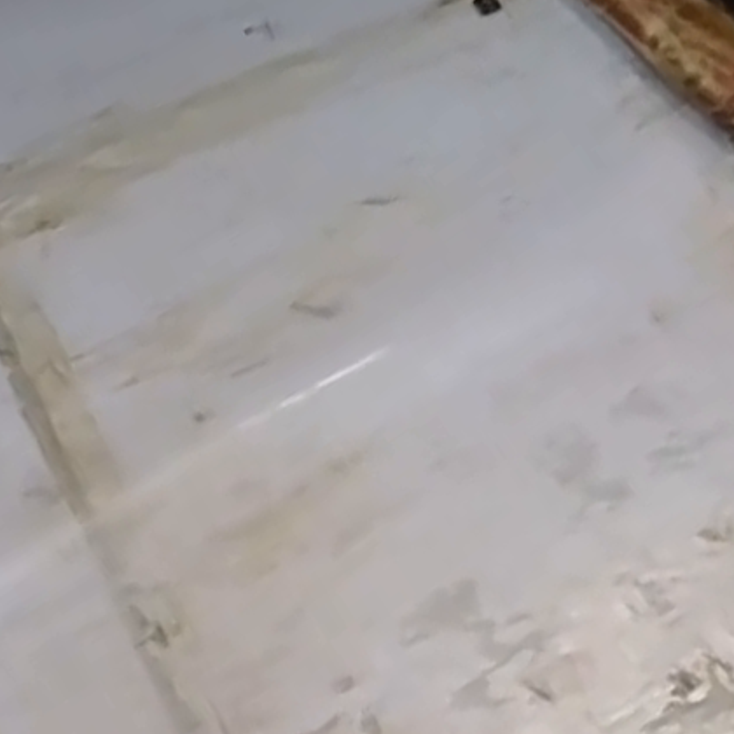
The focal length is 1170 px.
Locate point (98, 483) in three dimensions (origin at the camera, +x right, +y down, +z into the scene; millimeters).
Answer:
(-76, 32, 344)

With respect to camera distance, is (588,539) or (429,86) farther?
(429,86)

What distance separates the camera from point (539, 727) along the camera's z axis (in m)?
0.322

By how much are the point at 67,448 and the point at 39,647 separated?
55mm

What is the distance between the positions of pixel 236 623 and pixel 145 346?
8.7 centimetres

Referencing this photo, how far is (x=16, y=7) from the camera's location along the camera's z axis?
0.409m

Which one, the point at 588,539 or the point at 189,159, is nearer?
the point at 588,539

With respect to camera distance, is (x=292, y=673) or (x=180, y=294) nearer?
(x=292, y=673)

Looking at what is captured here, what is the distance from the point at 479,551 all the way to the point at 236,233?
0.125 metres

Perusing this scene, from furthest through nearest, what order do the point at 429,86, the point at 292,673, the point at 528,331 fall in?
the point at 429,86
the point at 528,331
the point at 292,673

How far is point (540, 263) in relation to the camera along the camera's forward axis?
0.368 metres

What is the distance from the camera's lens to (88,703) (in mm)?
323

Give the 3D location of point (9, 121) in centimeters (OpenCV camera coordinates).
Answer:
(-11.9, -8.2, 39.0)

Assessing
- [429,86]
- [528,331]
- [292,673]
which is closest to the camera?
[292,673]

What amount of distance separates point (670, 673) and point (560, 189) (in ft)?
0.501

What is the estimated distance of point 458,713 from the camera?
32.3cm

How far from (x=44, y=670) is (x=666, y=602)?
0.170m

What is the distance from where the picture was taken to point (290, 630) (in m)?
0.330

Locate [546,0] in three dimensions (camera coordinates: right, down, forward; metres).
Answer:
(0.065, -0.133, 0.409)

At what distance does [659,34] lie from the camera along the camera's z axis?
385 mm

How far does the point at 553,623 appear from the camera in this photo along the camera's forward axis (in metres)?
0.331

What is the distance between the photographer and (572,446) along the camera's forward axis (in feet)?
1.143
